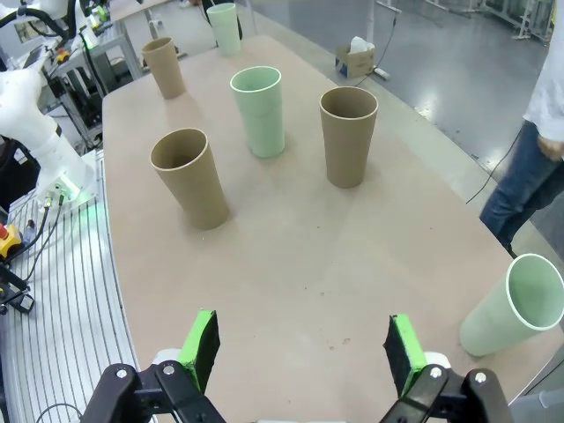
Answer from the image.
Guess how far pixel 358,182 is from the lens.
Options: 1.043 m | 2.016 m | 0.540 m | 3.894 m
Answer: 0.540 m
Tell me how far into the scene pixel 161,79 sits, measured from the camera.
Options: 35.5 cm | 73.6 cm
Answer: 73.6 cm
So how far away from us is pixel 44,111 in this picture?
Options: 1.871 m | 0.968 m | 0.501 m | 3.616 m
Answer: 1.871 m
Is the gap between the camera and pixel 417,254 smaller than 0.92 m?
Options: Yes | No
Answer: Yes
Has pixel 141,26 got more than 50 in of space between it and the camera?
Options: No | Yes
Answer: Yes
